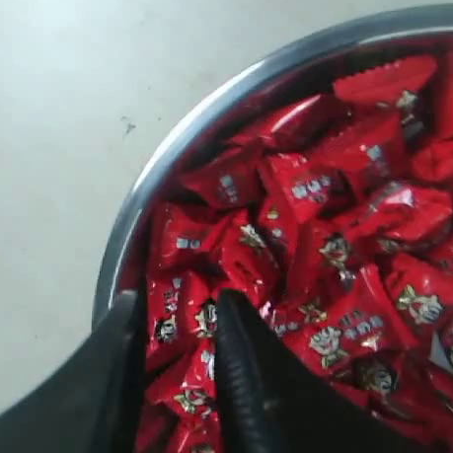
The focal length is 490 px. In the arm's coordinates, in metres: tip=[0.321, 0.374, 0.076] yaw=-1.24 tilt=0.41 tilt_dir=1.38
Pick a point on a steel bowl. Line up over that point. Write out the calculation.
Steel bowl: pixel (195, 117)
Going straight down, the gripper lands at: (235, 263)
Gap right in the image ≈ -0.015 m
Gap up in the image ≈ 0.051 m
Image right, in the arm's axes = (cos(yaw), sin(yaw)) = (cos(-1.24), sin(-1.24)) = (0.325, -0.946)
Image up, in the arm's axes = (-sin(yaw), cos(yaw)) = (0.946, 0.325)
Move = gap right × image right + gap up × image up = -0.015 × (0.325, -0.946) + 0.051 × (0.946, 0.325) = (0.043, 0.031) m
Goal = tip + move = (0.321, 0.374) + (0.043, 0.031) = (0.364, 0.405) m
Length of the move = √(0.043² + 0.031²) = 0.053 m
Lined up before the move (within 0.02 m)? 0.053 ≥ 0.02, so no
